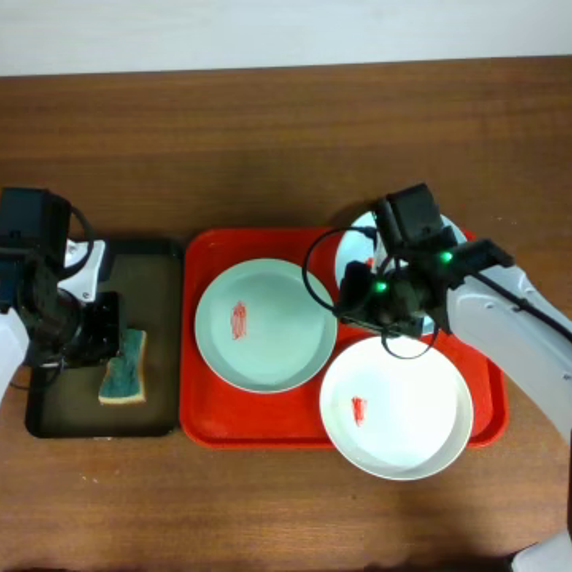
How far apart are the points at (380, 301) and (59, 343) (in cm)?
32.8
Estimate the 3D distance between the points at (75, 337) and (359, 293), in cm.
30.7
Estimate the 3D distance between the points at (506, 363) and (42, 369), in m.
0.427
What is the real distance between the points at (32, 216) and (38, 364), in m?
0.164
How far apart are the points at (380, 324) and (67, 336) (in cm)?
33.6
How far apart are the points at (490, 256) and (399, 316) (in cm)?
15.1
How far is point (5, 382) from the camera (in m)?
0.511
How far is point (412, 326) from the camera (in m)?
0.807
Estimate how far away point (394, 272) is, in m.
0.756
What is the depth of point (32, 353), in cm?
69.5
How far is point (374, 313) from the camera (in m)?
0.782
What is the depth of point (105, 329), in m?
0.685
